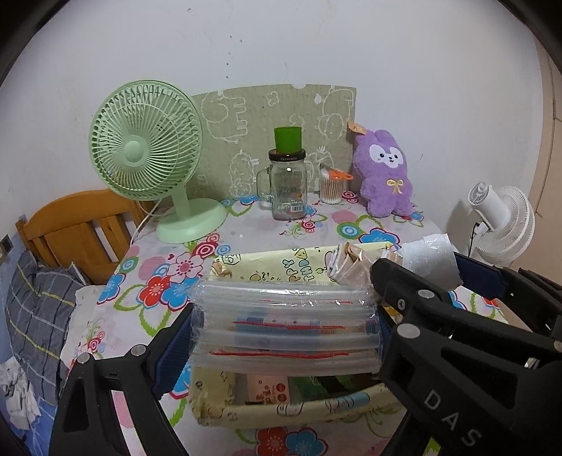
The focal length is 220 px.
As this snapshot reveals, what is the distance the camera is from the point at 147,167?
0.289 m

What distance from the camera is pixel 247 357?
85mm

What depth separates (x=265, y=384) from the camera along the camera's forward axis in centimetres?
16.4

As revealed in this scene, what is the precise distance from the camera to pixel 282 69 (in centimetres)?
40.7

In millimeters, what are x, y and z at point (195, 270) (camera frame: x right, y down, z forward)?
(-145, 71, 346)

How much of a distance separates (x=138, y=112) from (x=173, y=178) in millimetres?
131

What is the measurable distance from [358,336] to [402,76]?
61.9 centimetres

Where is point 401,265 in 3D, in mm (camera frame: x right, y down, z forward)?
(69, 20, 110)

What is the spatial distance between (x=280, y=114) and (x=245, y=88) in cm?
10.5

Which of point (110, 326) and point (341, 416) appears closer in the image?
point (341, 416)

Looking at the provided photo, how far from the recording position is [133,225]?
0.579 m

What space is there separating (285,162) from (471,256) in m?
0.699

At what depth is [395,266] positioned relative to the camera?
9.5 centimetres

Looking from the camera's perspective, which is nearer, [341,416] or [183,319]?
[183,319]

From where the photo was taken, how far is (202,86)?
41.2 cm

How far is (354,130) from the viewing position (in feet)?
1.535

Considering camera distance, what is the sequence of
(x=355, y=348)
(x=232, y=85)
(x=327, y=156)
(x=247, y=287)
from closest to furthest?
(x=355, y=348) → (x=247, y=287) → (x=232, y=85) → (x=327, y=156)

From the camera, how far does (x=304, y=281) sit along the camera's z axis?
234 millimetres

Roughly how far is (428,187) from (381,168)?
0.294m

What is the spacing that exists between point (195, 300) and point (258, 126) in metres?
0.476

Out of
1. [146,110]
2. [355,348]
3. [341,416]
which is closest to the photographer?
[355,348]

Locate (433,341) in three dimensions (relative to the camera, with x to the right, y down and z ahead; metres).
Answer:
(0.041, 0.029, 0.042)

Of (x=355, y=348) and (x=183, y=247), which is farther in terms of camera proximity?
(x=183, y=247)
